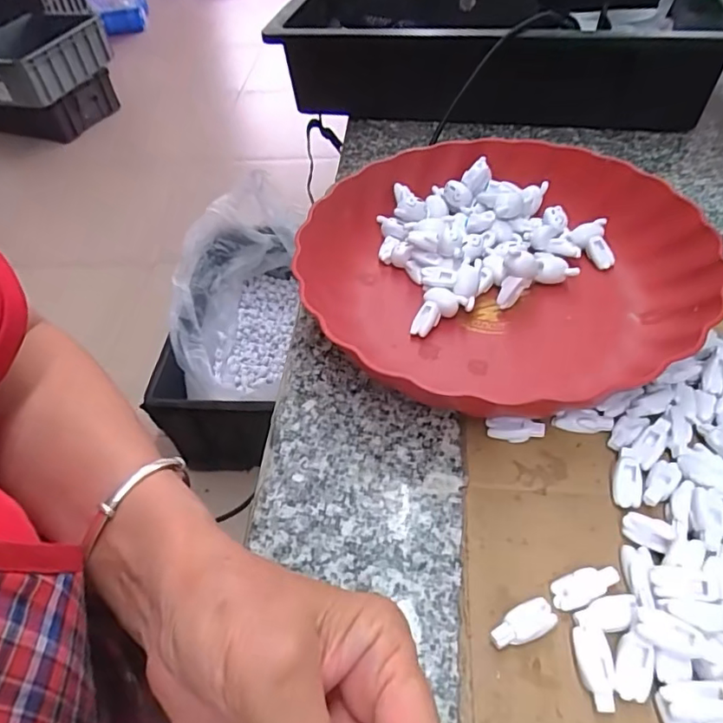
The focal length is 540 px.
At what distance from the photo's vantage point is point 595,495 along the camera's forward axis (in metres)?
0.268

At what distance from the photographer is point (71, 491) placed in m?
0.241

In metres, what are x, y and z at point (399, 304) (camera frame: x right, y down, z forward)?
(0.025, -0.039, 0.364)

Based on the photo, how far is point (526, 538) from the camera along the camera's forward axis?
0.840ft

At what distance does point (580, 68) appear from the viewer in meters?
0.504

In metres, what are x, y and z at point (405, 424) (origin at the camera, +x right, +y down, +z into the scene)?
(0.025, 0.035, 0.305)

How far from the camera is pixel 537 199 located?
401 mm

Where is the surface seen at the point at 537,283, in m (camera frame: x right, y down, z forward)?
(0.117, -0.052, 0.362)

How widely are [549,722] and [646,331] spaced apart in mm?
220

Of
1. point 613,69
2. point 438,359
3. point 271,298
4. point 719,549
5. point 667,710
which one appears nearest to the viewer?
point 667,710

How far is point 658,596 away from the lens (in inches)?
8.69

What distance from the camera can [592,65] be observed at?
1.646ft

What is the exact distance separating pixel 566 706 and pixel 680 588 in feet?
0.213

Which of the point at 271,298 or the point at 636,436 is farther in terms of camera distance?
the point at 271,298

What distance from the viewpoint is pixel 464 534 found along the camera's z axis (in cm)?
26.0

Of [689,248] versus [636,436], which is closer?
[636,436]

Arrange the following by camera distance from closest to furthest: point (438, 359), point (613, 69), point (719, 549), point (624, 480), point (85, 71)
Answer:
1. point (719, 549)
2. point (624, 480)
3. point (438, 359)
4. point (613, 69)
5. point (85, 71)

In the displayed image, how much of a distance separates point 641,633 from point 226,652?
15.8cm

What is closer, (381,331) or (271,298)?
(381,331)

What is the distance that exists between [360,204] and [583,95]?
0.291m

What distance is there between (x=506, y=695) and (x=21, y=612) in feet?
0.579

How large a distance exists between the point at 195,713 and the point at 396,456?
14.6cm

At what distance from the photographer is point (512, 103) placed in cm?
53.8
